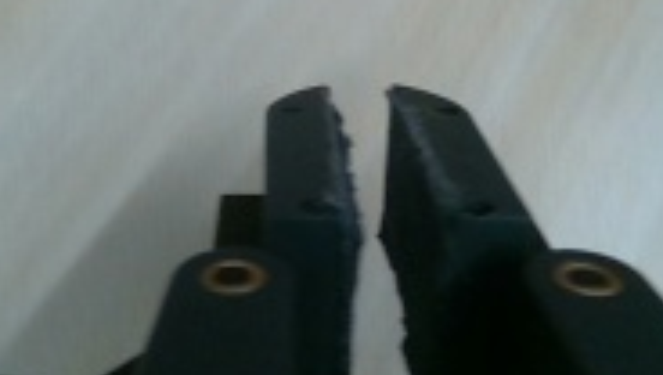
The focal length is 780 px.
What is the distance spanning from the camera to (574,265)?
74 mm

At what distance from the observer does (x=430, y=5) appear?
0.473 ft

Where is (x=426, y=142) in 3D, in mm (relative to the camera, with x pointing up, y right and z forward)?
(5, 11, 91)

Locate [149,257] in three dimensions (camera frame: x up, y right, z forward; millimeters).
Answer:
(-11, -29, 124)

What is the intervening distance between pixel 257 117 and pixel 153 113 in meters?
0.018

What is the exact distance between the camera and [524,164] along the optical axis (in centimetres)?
13.9

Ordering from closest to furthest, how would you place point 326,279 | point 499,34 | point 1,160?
point 326,279, point 1,160, point 499,34

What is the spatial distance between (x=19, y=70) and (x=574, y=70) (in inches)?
3.89

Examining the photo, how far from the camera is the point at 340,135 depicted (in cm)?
9.6

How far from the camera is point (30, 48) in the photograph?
0.129 meters

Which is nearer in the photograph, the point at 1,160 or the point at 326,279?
the point at 326,279

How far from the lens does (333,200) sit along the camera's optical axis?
0.080 metres

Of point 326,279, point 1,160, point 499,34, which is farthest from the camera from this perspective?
point 499,34

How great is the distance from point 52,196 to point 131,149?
14 mm

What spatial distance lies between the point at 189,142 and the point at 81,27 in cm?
2.8

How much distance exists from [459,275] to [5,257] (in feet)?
0.246

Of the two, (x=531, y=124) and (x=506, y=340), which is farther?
(x=531, y=124)

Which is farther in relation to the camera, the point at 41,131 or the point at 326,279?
the point at 41,131

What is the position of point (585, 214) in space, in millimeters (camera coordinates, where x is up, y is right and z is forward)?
(-4, 44, 139)

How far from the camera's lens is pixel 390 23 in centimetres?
14.2

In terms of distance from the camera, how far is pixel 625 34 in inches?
5.88

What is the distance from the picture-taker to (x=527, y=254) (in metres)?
0.078
